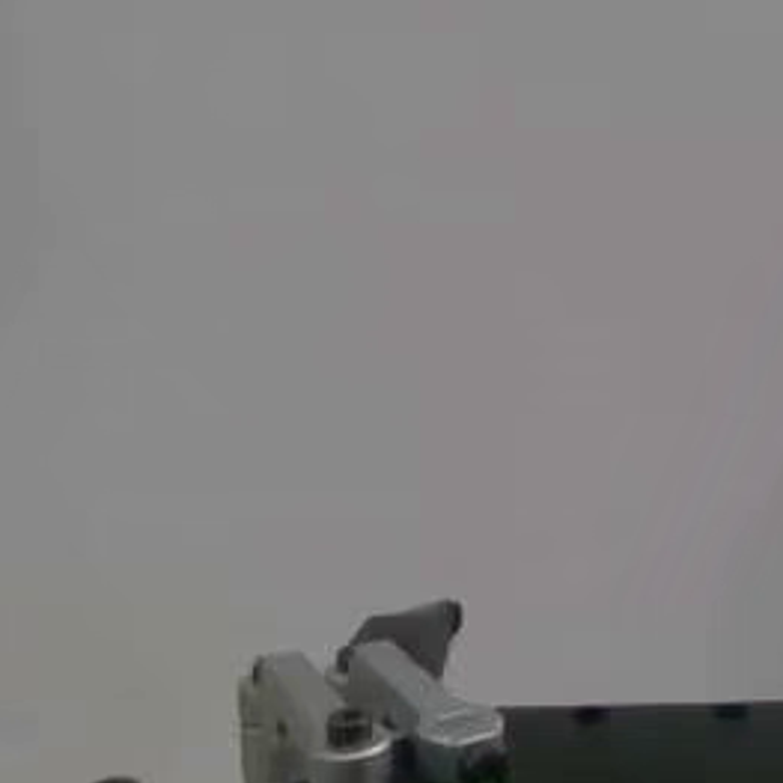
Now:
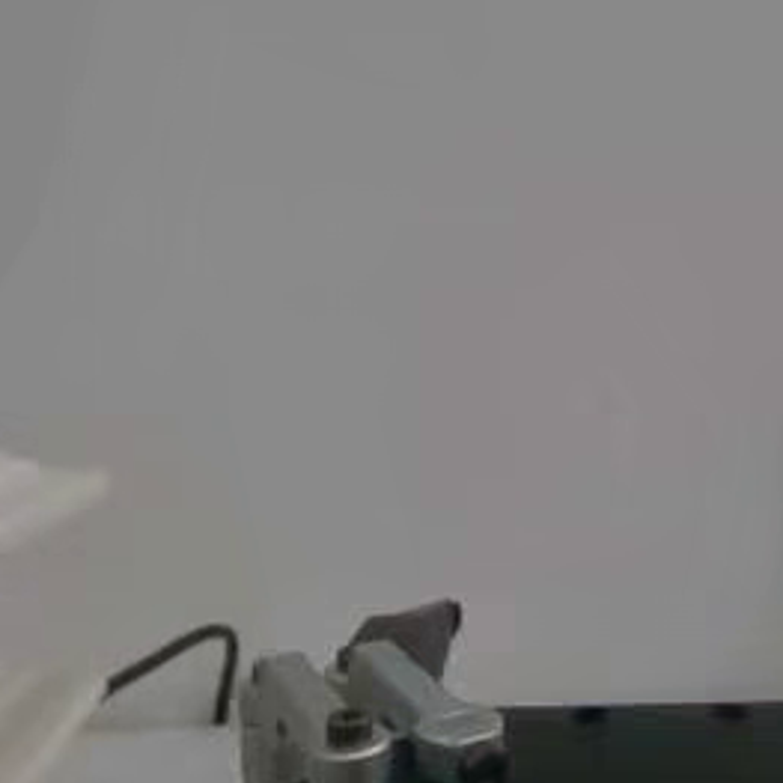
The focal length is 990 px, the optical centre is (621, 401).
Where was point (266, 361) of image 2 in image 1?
[192, 500]
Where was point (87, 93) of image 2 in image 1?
[34, 233]
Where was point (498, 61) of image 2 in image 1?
[441, 215]
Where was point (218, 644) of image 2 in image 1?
out of view
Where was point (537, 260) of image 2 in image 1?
[471, 407]
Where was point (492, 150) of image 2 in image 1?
[431, 299]
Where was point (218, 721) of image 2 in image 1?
out of view
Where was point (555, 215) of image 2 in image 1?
[491, 364]
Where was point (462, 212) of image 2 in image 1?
[399, 358]
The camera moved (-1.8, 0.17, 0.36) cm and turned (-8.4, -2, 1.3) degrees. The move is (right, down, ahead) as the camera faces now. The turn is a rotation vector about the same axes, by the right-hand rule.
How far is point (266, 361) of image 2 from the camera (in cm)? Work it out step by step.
In image 1: (192, 500)
Lens distortion: small
Without the rotation = (192, 500) rotated by (8.4, 2, -1.3) degrees = (235, 363)
Parallax in x = 235 - 266 = -31 px
Pixels from centre = 235 - 621 = -386 px
Depth = (focal length · move right - pixels from centre · move ahead) / parallax = (990 · (-1.8) - (-386) · 0.36) / (-31) = (-1782 - (-138.96)) / (-31) = -1643.04 / (-31) = 53.0 cm
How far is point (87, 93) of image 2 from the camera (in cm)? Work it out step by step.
In image 1: (34, 233)
Lens distortion: small
Without the rotation = (34, 233) rotated by (8.4, 2, -1.3) degrees = (55, 97)
Parallax in x = 55 - 87 = -32 px
Pixels from centre = 55 - 621 = -566 px
Depth = (focal length · move right - pixels from centre · move ahead) / parallax = (990 · (-1.8) - (-566) · 0.36) / (-32) = (-1782 - (-203.76)) / (-32) = -1578.24 / (-32) = 49.3 cm
